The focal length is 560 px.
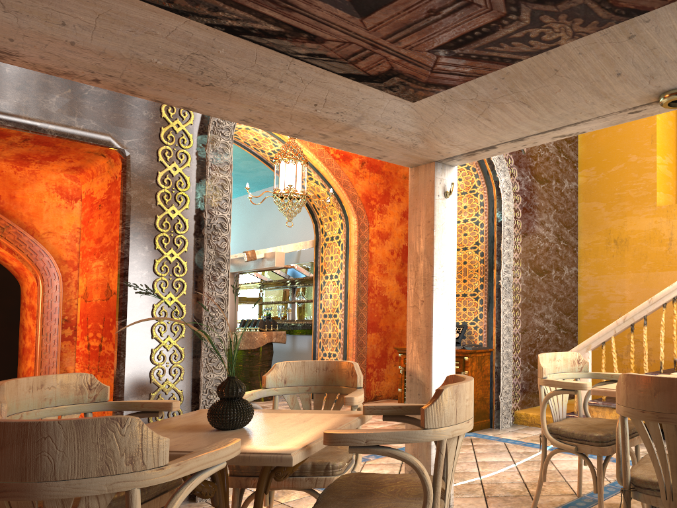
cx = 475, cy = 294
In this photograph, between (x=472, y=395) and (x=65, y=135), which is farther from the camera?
(x=65, y=135)

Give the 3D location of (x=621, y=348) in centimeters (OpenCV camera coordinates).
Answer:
(222, 81, 842)

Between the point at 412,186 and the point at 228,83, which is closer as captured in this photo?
the point at 228,83

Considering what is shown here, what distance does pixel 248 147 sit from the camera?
9.29 m

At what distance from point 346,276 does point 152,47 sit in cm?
755

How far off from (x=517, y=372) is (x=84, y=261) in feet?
16.7

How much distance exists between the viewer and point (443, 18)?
2.10 m

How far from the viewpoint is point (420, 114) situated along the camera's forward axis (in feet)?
9.91

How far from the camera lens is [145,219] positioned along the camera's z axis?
4.31 metres

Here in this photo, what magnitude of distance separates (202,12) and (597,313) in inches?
291

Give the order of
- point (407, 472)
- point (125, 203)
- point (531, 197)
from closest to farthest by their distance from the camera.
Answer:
point (407, 472)
point (125, 203)
point (531, 197)

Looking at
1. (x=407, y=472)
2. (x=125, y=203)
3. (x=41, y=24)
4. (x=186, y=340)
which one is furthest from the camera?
(x=186, y=340)

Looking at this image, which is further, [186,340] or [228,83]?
[186,340]

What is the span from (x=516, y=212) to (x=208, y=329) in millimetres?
4471

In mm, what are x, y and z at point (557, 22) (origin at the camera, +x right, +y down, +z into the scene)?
(298, -1029, 2129)

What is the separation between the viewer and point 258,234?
42.7ft

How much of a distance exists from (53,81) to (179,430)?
9.76 ft

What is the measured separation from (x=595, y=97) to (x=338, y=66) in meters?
1.18

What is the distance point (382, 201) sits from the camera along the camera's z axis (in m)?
10.1

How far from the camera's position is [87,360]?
4.64m

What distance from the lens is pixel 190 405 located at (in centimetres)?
453

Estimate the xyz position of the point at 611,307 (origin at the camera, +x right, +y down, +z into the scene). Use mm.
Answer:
(2095, 195, 8557)

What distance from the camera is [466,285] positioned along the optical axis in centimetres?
778
